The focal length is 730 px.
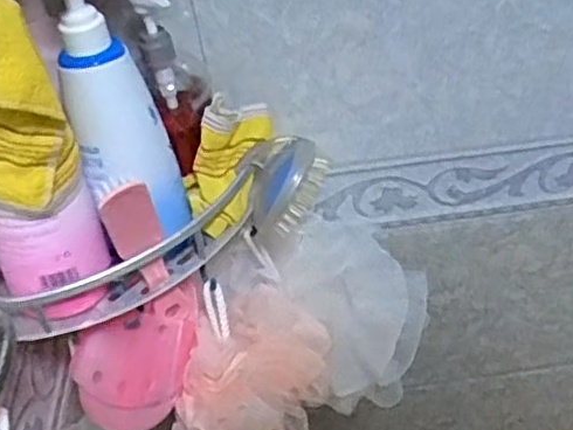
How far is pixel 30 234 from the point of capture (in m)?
0.49

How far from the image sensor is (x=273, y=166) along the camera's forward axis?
0.58 m

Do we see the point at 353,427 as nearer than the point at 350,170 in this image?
No

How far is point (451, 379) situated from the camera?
0.93 m

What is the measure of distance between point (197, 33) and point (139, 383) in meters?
0.28

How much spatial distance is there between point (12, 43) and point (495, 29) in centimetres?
34.4

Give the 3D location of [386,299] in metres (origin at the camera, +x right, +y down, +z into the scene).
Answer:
(0.087, 0.074, 0.634)

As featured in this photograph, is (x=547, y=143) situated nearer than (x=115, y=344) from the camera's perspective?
No

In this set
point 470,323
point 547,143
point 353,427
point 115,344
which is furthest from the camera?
point 353,427

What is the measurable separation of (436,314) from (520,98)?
1.037 ft

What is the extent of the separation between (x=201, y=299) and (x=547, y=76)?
0.34 m

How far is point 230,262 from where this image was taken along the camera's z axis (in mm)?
627

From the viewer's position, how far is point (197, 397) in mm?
579

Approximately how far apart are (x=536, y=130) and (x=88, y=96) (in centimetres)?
37.8

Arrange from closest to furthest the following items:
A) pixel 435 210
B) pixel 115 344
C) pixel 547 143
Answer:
pixel 115 344 < pixel 547 143 < pixel 435 210

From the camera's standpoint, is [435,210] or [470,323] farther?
[470,323]

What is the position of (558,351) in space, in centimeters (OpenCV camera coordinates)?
(33.8, 17.0, 89.6)

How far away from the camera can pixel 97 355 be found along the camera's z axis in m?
0.57

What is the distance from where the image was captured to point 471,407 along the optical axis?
967 millimetres

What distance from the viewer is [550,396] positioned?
3.178 ft

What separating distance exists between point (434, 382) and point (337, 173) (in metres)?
0.39

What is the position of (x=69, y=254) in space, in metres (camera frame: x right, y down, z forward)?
(-0.147, 0.026, 0.510)

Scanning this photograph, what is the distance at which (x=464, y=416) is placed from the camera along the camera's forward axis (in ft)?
3.22
